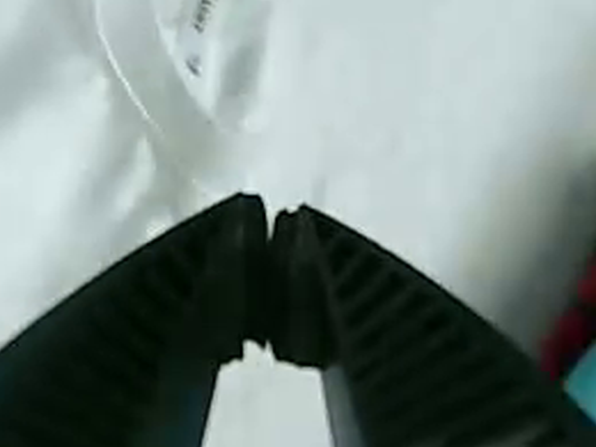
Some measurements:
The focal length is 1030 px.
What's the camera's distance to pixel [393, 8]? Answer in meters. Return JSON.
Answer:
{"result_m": 0.341}
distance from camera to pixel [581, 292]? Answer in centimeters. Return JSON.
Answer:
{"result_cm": 33.2}
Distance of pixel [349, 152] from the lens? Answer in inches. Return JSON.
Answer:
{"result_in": 13.2}
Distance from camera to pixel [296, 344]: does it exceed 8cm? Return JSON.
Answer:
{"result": true}
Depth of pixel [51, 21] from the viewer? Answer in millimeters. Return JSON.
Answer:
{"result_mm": 324}
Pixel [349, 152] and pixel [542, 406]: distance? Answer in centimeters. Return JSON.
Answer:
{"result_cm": 24.1}
